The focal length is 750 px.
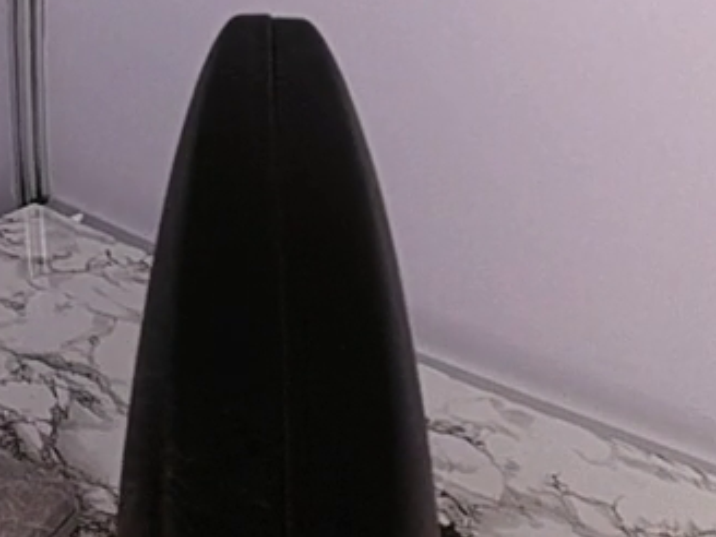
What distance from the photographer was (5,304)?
2.126 ft

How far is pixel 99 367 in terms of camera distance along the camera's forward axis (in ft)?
1.948

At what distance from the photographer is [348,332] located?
80mm

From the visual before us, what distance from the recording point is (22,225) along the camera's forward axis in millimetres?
782

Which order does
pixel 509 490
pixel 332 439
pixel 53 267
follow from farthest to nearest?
pixel 53 267, pixel 509 490, pixel 332 439

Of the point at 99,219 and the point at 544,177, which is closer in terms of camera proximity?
the point at 544,177

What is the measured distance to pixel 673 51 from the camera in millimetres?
508

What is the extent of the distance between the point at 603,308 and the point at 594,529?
0.185 meters

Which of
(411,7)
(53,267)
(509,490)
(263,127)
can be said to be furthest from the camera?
(53,267)

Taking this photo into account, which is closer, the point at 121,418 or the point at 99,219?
the point at 121,418

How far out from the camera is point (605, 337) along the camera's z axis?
24.20 inches

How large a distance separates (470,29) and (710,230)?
246 millimetres

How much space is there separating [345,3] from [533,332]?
1.067ft

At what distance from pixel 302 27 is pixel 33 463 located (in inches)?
17.88

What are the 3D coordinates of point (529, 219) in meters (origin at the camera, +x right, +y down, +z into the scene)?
(0.141, -0.039, 0.611)

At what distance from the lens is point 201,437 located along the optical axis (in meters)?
0.068

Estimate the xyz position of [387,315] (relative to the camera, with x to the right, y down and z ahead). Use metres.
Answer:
(0.003, 0.005, 0.083)

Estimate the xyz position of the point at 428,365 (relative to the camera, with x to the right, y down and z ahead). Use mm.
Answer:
(64, 87, 672)

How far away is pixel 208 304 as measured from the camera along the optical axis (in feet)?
0.260

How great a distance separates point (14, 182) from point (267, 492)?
90.9 cm

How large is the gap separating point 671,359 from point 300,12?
0.437 m

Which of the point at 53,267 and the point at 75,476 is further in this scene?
the point at 53,267

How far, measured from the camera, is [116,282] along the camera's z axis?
711 mm
